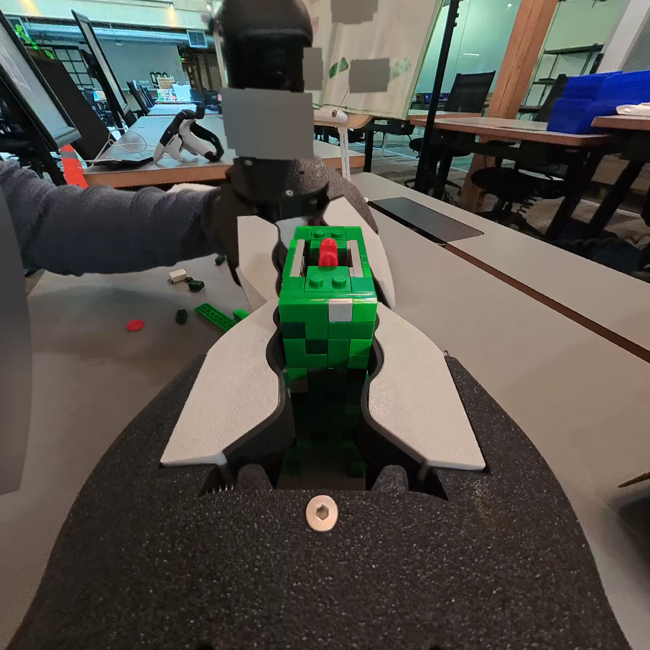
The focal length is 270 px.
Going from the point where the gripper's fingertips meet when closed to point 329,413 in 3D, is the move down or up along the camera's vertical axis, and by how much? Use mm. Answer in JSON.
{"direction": "down", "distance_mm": 52}

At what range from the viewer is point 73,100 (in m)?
0.905

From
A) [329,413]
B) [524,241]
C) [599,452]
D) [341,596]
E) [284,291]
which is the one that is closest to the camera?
[341,596]

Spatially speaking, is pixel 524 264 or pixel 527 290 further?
pixel 524 264

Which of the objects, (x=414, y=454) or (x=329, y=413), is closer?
(x=414, y=454)

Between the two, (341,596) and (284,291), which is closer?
(341,596)

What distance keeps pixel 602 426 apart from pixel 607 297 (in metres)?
0.225

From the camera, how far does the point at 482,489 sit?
0.057 meters

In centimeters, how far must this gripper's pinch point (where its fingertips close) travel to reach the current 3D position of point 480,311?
25.5

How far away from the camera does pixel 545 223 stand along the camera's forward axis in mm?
2349

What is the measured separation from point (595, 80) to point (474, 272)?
162.4 centimetres

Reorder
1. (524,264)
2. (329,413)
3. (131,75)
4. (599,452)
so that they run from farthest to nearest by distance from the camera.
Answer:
(131,75) > (524,264) > (599,452) > (329,413)

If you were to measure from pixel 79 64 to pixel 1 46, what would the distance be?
688.6cm

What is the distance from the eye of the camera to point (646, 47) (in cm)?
234.3

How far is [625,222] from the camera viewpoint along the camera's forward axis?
2453mm

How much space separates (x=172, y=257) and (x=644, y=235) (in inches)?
135.39

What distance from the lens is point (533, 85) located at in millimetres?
3814

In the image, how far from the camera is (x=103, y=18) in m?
4.435

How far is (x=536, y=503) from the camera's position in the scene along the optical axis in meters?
0.055

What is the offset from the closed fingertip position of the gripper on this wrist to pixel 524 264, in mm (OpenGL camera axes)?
(300, 82, -268)

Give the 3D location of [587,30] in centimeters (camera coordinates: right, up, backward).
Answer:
(294.7, 330.3, -305.7)

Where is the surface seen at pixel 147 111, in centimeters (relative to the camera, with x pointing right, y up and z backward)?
(-197.6, 237.4, -302.9)

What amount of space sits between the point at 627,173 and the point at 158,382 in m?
2.086

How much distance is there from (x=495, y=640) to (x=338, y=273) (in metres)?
0.090

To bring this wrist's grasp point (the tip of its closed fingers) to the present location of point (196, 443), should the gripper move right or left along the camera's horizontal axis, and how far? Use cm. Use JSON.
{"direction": "left", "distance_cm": 3.1}

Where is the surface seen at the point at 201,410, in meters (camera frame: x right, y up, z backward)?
(-0.033, -0.023, -0.073)

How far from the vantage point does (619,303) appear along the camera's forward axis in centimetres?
33.4
